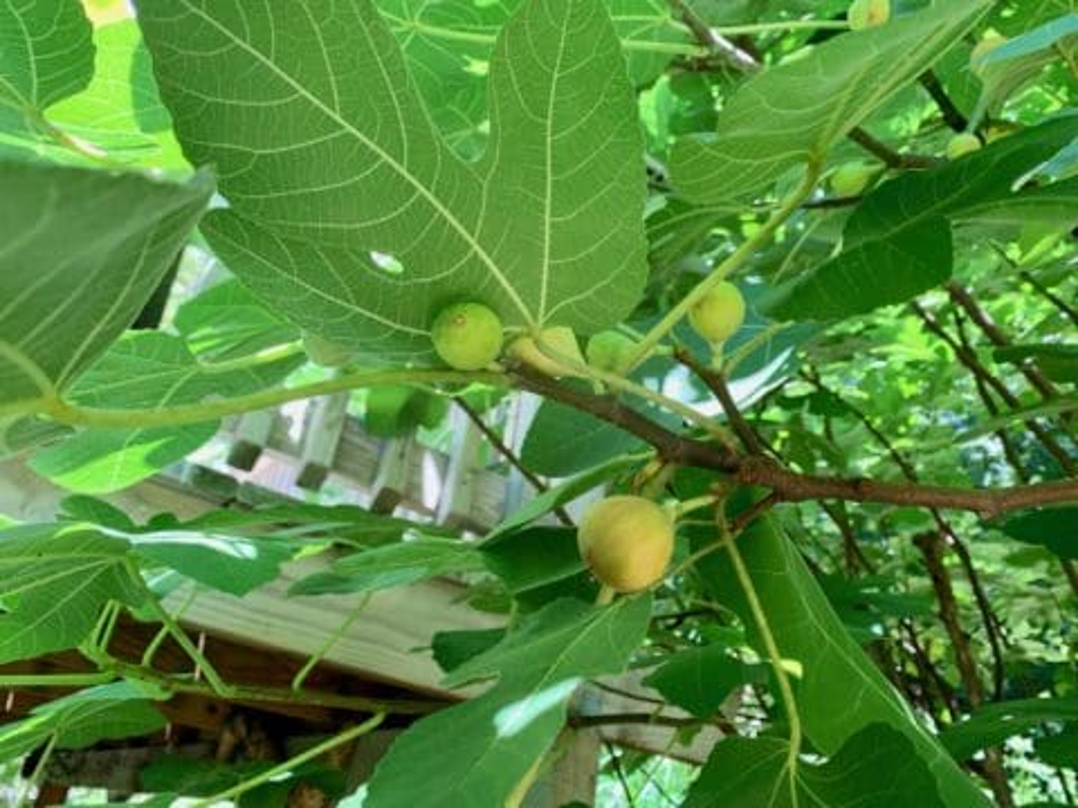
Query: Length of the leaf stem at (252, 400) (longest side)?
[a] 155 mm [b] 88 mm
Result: a
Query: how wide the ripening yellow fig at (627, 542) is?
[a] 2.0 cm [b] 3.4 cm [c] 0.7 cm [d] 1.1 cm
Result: b
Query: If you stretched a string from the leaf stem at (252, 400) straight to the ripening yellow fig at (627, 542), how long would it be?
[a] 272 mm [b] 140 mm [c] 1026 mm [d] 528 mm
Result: b
